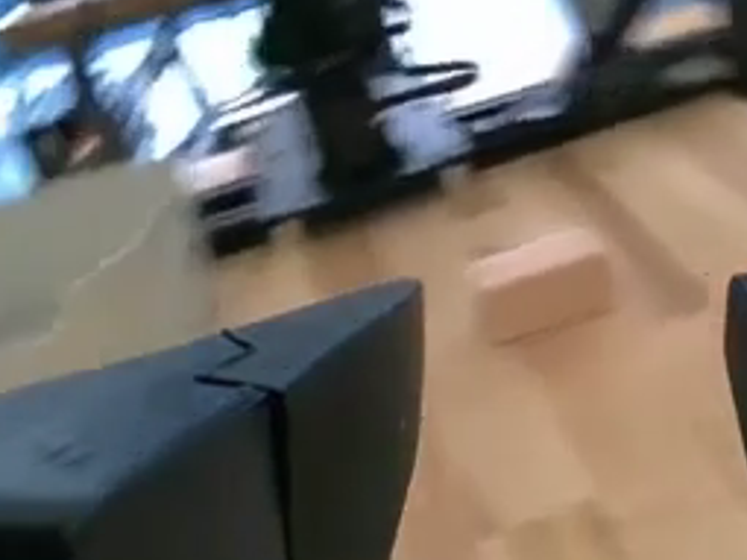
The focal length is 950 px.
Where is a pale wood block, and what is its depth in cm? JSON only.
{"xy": [543, 280], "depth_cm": 41.7}
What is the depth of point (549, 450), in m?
0.353
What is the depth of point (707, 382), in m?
0.367
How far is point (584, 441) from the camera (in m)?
0.354
